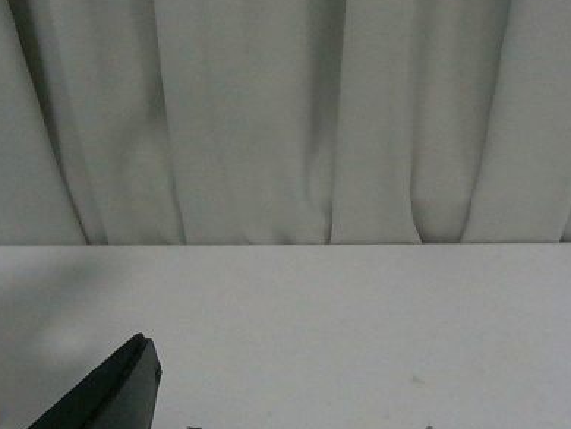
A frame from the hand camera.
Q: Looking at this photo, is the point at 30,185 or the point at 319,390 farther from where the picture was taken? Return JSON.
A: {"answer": "point at 30,185"}
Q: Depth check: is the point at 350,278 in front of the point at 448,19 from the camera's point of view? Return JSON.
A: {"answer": false}
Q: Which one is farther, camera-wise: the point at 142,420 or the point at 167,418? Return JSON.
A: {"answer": "point at 167,418"}
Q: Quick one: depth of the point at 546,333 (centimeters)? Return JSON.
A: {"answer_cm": 45.9}
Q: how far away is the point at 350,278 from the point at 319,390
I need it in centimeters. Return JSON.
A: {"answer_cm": 13.2}
